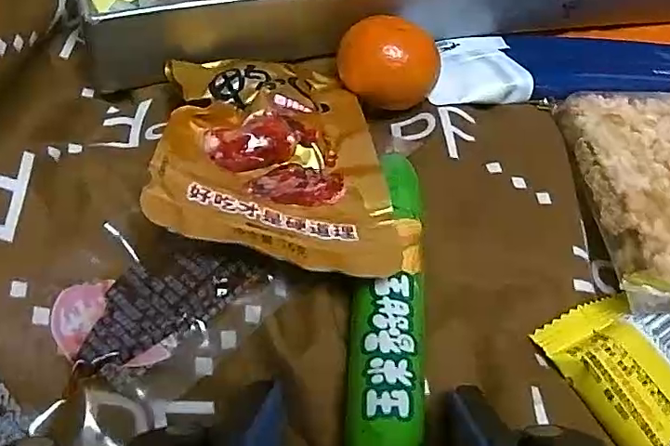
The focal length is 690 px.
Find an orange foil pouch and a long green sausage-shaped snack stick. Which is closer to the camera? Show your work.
Orange foil pouch: pixel (269, 177), depth ≈ 17.9 cm
Long green sausage-shaped snack stick: pixel (385, 363), depth ≈ 15.6 cm
Compare the depths: 15.6 < 17.9
Closer: long green sausage-shaped snack stick
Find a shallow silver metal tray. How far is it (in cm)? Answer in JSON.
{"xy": [454, 15], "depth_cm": 24.4}
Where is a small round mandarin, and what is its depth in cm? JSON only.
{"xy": [389, 61], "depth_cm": 22.1}
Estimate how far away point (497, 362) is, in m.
0.168
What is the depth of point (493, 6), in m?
0.247
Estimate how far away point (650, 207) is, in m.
0.192
